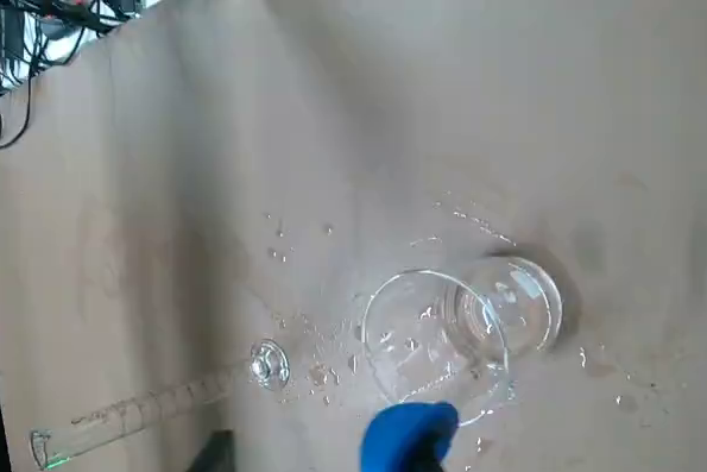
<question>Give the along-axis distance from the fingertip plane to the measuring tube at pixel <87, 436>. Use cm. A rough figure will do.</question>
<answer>20 centimetres</answer>
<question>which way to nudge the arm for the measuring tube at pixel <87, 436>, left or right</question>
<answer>Left</answer>
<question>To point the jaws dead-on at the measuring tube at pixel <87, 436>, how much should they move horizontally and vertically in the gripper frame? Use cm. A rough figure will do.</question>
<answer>20 centimetres left, 9 centimetres down</answer>
